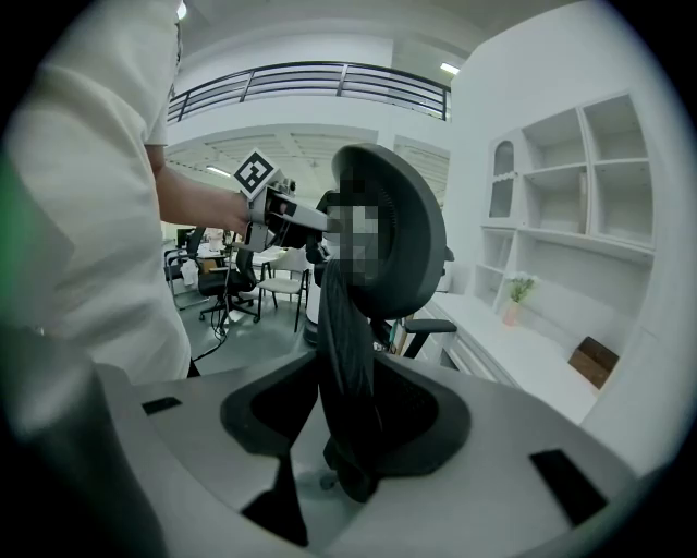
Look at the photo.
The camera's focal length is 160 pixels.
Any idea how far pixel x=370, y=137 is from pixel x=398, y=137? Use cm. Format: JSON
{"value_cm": 36.7}
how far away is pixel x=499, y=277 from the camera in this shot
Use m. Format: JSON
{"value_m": 0.929}
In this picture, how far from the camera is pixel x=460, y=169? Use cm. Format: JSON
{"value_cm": 147.0}
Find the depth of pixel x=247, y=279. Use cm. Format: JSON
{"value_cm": 148.6}
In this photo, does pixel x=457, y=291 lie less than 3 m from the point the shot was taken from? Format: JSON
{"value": true}
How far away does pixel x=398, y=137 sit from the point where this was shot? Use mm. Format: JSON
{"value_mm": 1710}
